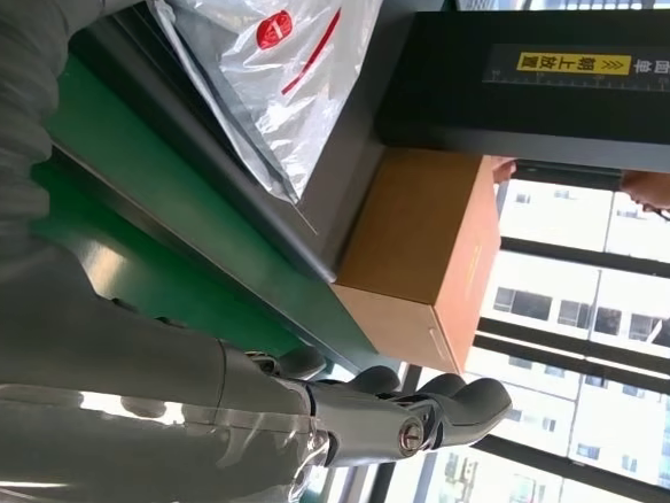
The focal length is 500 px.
The z-distance from the camera to the cardboard box at x=427, y=257 is 45.3cm.
Along the camera's viewing axis, point x=626, y=111 is 37.9cm out.
Seen from the camera, of point x=439, y=250 and point x=154, y=155 the further one is point x=439, y=250.
From the look of it, point x=513, y=76 is 42.6cm from the camera.
As the crow flies, point x=500, y=109 to the cardboard box at x=427, y=257 is 14.6cm.
The z-distance from the camera to point x=500, y=109 is 41.7cm.
